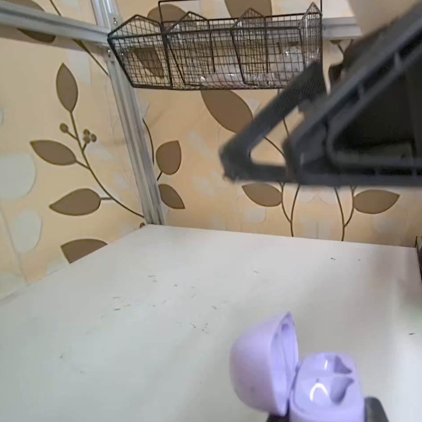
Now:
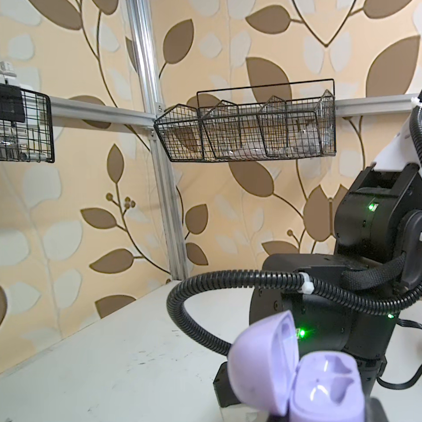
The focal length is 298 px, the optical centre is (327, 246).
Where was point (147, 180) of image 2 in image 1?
[108, 110]
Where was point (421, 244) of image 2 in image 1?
moved
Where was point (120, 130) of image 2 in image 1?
[68, 46]
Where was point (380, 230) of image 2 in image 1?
moved
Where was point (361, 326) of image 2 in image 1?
moved
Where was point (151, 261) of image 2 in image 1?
[120, 203]
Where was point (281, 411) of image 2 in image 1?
on the gripper
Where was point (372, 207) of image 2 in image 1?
moved
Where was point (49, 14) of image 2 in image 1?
out of view
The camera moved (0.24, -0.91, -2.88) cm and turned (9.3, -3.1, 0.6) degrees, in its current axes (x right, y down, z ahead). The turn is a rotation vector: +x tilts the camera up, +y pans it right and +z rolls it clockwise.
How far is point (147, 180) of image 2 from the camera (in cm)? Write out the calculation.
Same point in image 1: (108, 110)
Lens distortion: small, but non-square pixels can throw off triangulation
Estimated depth: about 79.8 cm
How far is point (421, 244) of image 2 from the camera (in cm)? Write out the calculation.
Same point in image 1: it moved, so can't triangulate
Estimated depth: about 22.2 cm
